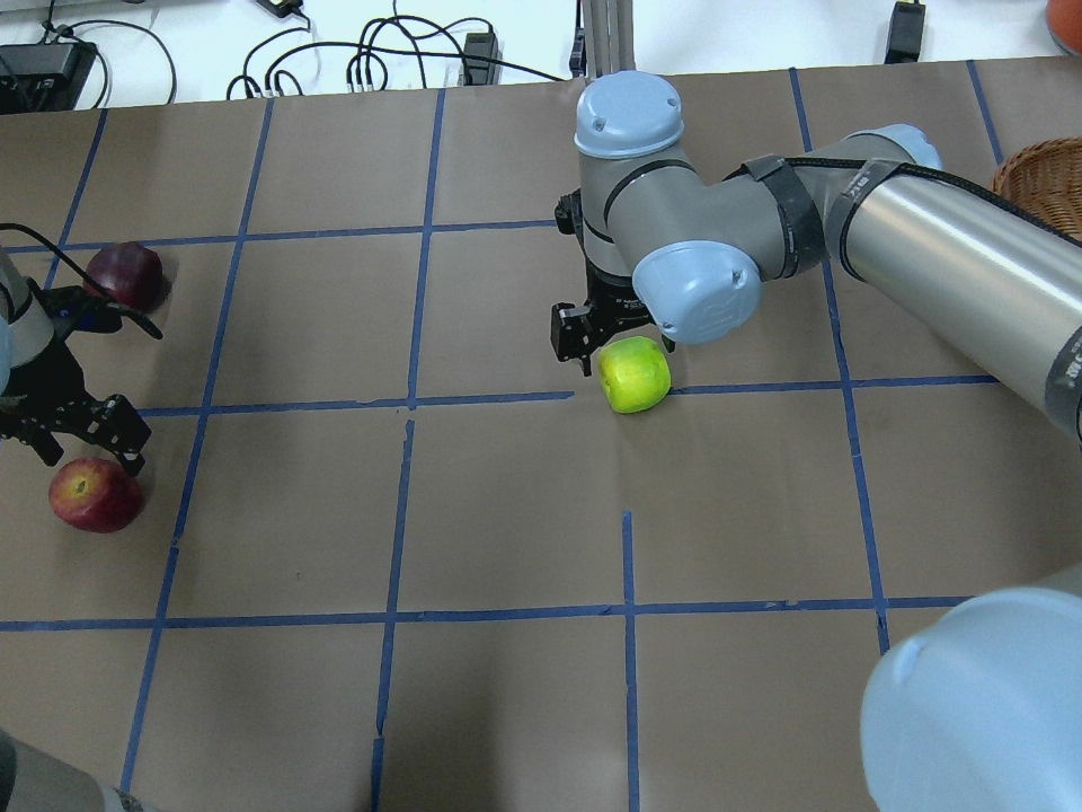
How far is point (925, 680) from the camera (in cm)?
22.6
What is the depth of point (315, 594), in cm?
80.7
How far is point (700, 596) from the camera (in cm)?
78.8
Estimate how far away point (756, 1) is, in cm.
123.1
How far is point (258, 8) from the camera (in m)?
1.297
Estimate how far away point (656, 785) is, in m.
0.716
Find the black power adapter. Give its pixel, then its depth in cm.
(37, 76), 123.3 cm
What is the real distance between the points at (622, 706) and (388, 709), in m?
0.227
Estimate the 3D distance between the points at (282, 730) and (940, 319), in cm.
69.3
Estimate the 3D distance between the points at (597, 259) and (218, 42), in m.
0.994
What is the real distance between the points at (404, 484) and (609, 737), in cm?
33.9
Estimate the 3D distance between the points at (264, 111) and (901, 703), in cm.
114.0
